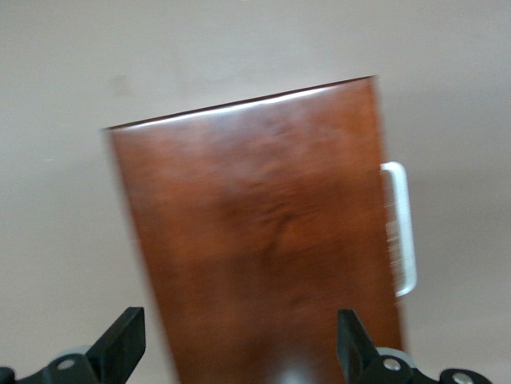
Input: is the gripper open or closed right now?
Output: it's open, with a wide gap between the two fingers.
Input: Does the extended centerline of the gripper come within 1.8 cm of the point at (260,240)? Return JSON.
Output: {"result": true}
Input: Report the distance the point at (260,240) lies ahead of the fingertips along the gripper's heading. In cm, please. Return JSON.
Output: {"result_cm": 16}
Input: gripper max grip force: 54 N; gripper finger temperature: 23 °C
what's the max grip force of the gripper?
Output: 54 N
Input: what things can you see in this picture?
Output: a glossy reddish-brown wooden-looking panel with a white handle, a plain pale surface behind it, and two black gripper fingers.
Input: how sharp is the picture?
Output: it's pretty blurry, like the camera was moving when it was taken.
